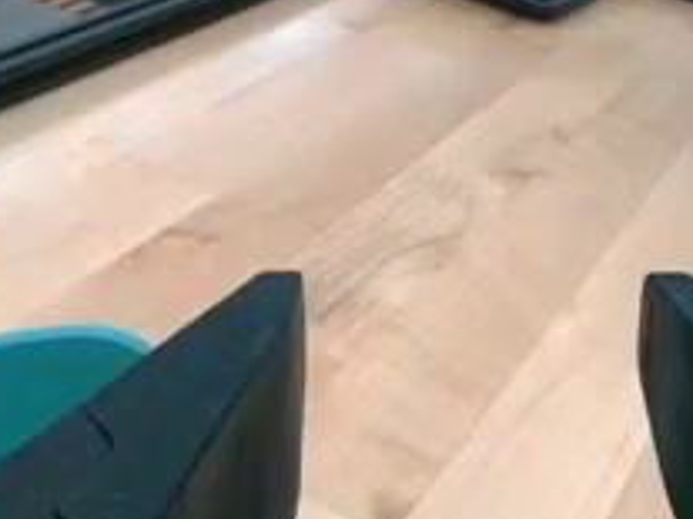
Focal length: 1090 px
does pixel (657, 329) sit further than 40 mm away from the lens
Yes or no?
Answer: yes
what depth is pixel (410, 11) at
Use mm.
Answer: 630 mm
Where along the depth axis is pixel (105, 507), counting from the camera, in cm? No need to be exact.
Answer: 6 cm
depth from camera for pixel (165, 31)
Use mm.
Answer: 560 mm
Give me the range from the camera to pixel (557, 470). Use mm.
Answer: 324 mm
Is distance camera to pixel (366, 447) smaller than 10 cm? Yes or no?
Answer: no
